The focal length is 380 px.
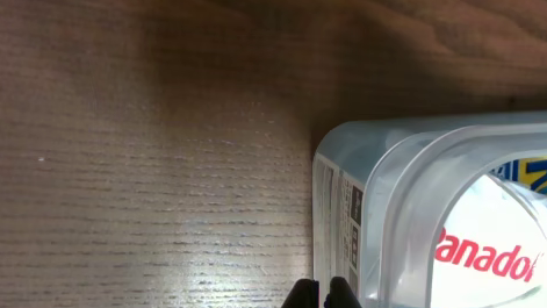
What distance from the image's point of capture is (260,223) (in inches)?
6.49

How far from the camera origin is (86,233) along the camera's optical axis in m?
0.153

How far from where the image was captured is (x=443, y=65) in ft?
0.548

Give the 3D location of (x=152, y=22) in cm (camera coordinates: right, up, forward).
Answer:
(-4.4, 4.8, 14.4)

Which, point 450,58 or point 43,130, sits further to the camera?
point 450,58

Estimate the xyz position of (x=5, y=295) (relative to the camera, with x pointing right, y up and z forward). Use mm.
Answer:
(-101, -54, 152)

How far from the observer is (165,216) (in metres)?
0.157

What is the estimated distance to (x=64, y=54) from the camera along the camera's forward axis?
0.141 m

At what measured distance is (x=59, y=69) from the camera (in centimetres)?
14.2

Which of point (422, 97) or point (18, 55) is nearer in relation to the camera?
point (18, 55)

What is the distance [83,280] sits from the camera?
0.156 meters

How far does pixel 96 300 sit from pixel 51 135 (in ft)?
0.222

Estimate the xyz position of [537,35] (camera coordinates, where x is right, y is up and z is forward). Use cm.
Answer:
(13.0, 5.9, 17.3)

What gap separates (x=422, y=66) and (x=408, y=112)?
2.1 cm

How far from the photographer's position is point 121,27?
0.469ft

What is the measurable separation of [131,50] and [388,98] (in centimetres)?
10.6

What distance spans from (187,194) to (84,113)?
4.8 cm

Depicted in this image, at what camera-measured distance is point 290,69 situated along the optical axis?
0.510 ft

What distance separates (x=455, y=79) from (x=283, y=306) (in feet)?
0.463
